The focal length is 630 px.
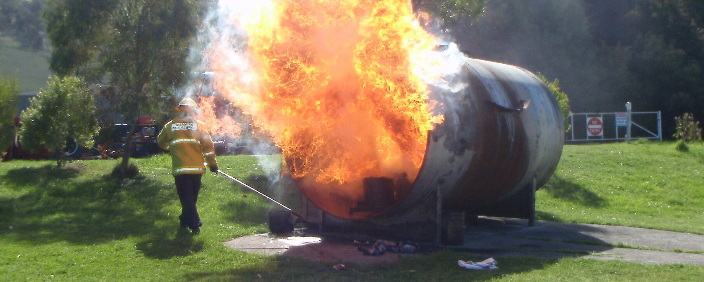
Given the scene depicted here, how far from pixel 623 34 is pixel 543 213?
30.3m

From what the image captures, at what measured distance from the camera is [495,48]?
32561mm

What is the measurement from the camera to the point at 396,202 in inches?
315

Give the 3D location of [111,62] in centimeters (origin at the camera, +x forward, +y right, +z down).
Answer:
(1226, -470, -152)

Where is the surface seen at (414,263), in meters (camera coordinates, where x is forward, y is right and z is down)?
(7.17, 0.70, 1.39)

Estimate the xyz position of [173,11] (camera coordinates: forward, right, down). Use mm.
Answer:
(12358, -3498, -2541)

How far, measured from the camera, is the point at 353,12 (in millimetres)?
7560

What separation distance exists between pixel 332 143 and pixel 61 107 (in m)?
7.10

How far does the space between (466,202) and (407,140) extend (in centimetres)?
162

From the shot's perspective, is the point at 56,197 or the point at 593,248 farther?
the point at 56,197

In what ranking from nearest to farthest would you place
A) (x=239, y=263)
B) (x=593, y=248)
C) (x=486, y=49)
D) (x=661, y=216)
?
1. (x=239, y=263)
2. (x=593, y=248)
3. (x=661, y=216)
4. (x=486, y=49)

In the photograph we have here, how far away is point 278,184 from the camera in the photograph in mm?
13168

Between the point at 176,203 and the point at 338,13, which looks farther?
the point at 176,203

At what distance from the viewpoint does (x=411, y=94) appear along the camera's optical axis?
24.8 ft

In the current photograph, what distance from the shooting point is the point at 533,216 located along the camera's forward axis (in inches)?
403

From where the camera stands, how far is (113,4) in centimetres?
1227

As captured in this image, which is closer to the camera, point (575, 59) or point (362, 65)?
point (362, 65)

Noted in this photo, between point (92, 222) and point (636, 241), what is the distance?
26.4ft

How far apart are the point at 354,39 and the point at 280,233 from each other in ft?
10.5

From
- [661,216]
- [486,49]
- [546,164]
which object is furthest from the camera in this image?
[486,49]

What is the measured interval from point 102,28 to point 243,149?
8012mm

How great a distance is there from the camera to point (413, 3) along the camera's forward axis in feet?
49.8

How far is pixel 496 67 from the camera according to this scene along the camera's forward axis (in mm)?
9942
